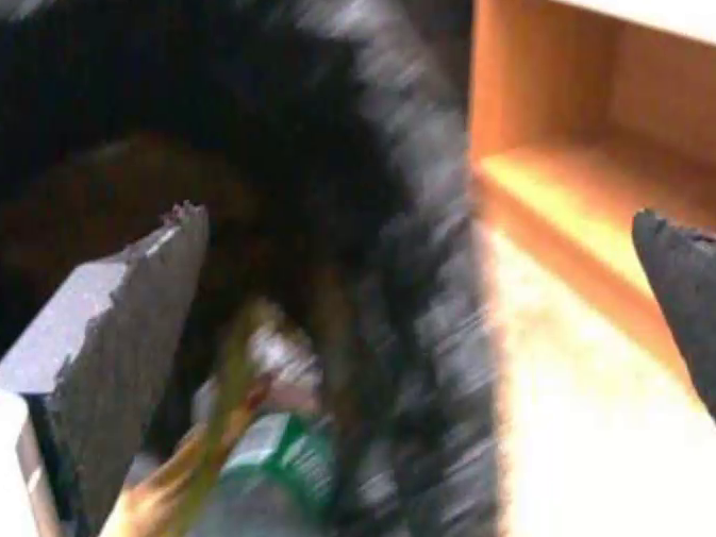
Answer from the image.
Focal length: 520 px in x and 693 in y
Find the depth of the surface at 620,317. Give it in cm. Round it.

60

Measure how far the surface at 578,59 and the surface at 596,122 are from each other. Give it in cm. Round it.

11

Is the gap between the camera and the surface at 523,290 smaller than 46 cm?

No.

By what amount is the surface at 578,59 deeper than the surface at 39,483? Give it in cm. Round it.

73

What is the depth value of the surface at 596,122? Give it in cm. Round it.

86

Where along the depth axis is the surface at 522,220, counting from the camera? Give it in cm. Round it.

72

what is distance of the surface at 409,6 to the camera
Give it in cm. Round it.

76

Compute the norm of the vector from the surface at 523,290 to the surface at 39,483. Give it in cm. Round it.

69

